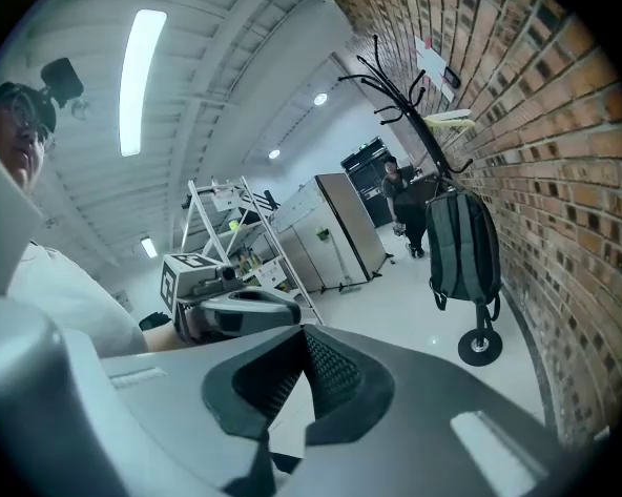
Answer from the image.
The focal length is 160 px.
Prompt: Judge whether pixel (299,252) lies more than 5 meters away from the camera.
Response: Nope.

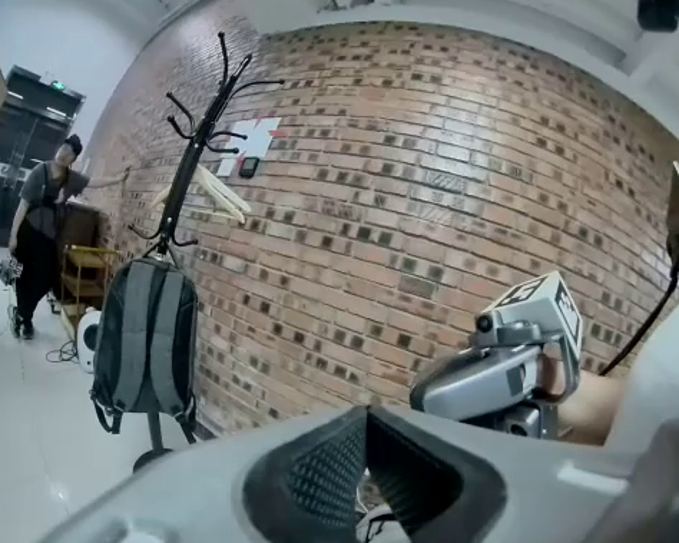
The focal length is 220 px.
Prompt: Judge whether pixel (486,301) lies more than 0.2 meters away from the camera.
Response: Yep.

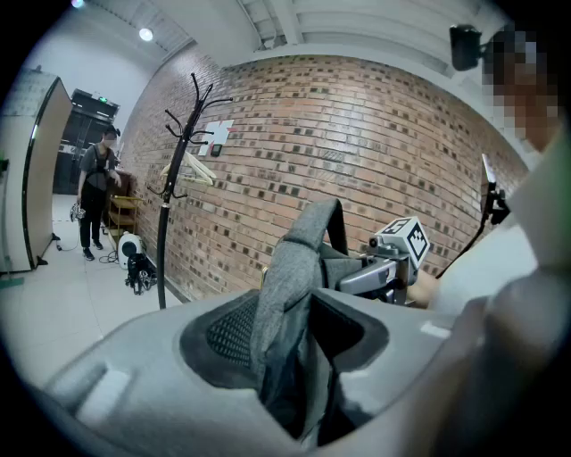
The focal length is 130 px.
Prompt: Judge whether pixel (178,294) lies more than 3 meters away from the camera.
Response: Nope.

